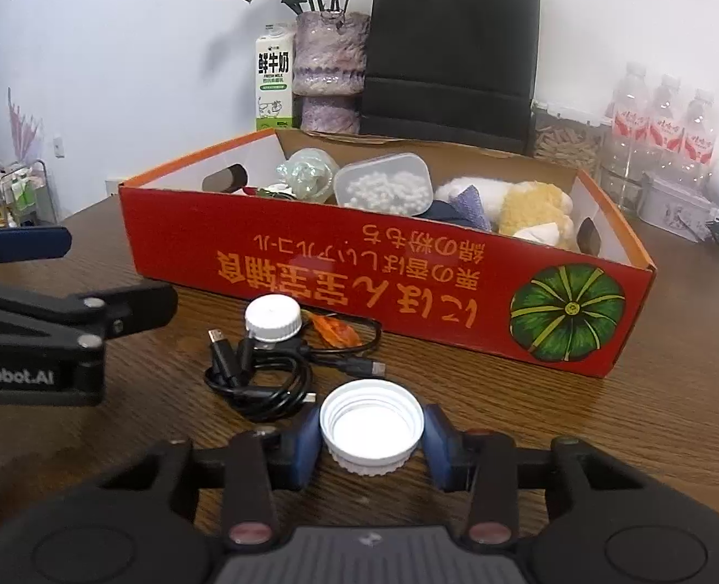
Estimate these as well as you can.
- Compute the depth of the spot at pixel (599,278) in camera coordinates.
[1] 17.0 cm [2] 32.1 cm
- 1
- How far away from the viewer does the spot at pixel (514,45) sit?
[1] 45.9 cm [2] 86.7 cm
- 1
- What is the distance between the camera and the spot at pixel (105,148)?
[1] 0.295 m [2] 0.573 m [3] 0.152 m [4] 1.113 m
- 4
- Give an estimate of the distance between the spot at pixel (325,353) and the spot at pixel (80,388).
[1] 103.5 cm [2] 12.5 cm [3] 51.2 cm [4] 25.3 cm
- 2
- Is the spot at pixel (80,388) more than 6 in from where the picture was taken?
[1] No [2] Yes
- 1
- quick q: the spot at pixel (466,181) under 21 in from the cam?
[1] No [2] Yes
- 2
